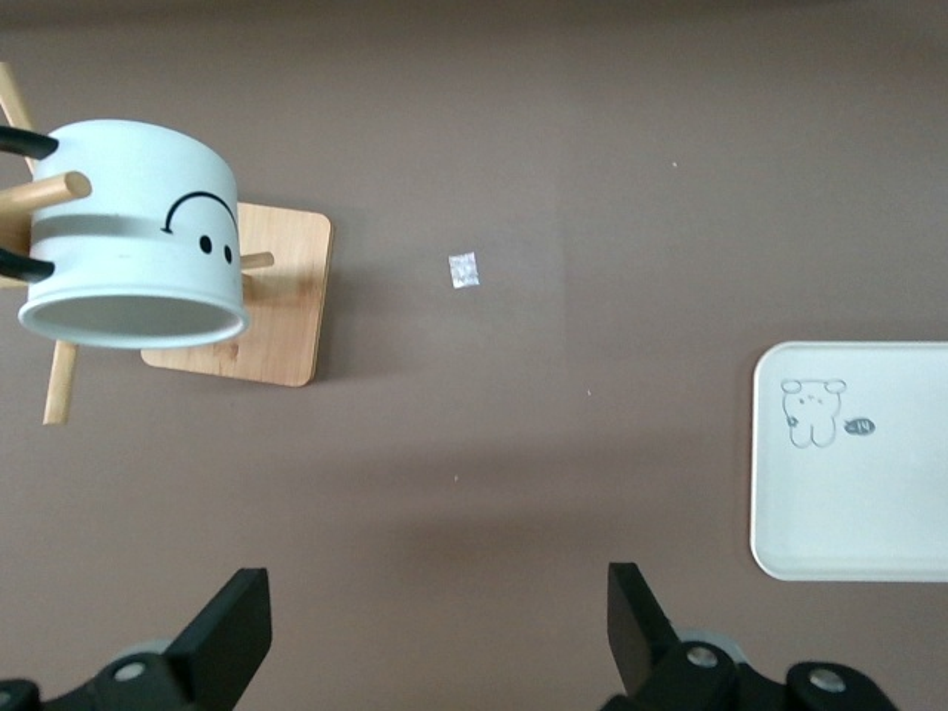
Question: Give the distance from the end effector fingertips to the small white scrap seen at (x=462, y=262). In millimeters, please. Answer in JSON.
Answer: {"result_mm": 401}

